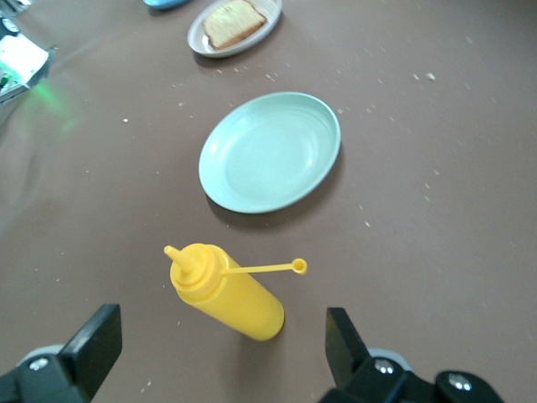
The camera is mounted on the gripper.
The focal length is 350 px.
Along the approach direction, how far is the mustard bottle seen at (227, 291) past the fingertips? About 9.2 cm along the axis.
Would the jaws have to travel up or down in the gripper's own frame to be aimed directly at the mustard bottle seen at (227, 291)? Move down.
